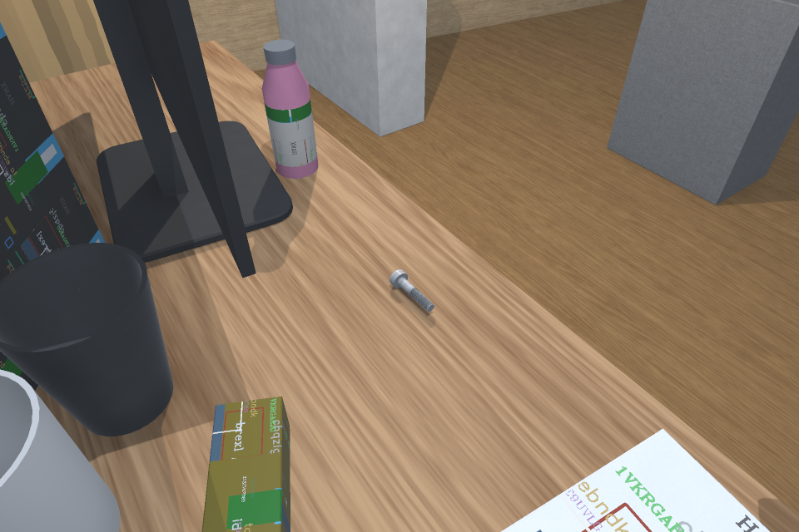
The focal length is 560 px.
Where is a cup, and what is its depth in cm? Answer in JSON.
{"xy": [101, 363], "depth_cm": 32.2}
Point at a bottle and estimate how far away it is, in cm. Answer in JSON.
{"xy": [289, 111], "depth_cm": 55.8}
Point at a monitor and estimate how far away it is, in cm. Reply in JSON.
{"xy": [177, 199], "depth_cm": 56.7}
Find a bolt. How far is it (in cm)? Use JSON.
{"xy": [403, 283], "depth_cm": 47.3}
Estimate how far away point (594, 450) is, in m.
0.370
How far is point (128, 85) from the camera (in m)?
0.489
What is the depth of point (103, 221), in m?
0.557
